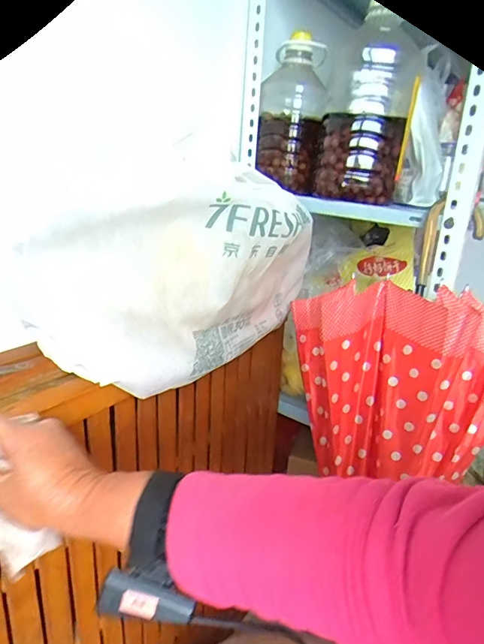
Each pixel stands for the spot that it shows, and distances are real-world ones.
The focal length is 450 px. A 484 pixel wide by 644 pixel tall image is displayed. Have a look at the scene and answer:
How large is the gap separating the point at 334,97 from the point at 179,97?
0.319 m

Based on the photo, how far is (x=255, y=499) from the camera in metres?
0.308

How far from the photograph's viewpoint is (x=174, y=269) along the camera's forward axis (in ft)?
1.577

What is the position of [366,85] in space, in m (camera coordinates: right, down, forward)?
(0.226, -0.430, 0.814)

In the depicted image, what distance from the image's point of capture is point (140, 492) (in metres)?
0.340

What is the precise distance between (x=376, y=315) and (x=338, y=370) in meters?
0.086

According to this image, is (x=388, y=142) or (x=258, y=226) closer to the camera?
(x=258, y=226)

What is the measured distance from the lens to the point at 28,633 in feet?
1.626

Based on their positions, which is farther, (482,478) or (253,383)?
(482,478)

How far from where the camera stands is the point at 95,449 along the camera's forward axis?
515mm

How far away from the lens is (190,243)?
48.4 cm

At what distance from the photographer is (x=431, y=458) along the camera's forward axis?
57.9cm

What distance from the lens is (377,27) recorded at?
0.644m

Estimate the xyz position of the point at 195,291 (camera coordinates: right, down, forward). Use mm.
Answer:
(-52, -34, 494)

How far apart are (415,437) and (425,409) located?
4.1 centimetres

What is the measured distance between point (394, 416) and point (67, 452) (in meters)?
0.387

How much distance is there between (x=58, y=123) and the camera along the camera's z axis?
3.166 feet

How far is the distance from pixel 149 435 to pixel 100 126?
2.276 feet

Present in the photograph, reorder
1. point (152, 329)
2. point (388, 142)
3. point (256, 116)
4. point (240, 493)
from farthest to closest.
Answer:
1. point (256, 116)
2. point (388, 142)
3. point (152, 329)
4. point (240, 493)

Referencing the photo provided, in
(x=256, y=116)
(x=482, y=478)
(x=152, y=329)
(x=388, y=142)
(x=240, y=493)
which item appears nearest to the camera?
(x=240, y=493)

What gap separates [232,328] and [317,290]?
1.501ft

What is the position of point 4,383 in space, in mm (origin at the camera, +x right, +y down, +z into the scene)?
(-251, 65, 473)

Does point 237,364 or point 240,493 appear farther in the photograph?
point 237,364
